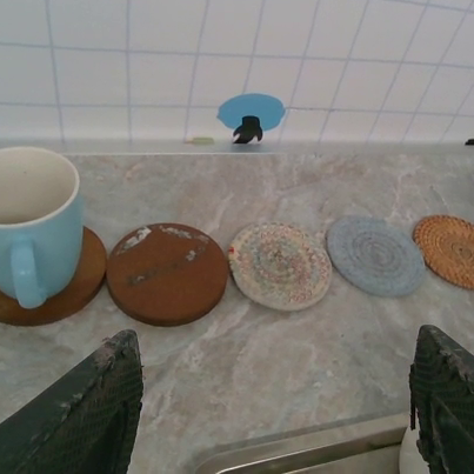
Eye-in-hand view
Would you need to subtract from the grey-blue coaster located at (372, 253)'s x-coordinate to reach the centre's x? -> yes
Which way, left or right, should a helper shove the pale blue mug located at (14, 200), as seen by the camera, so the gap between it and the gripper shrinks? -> right
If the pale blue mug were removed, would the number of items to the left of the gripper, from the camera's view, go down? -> yes
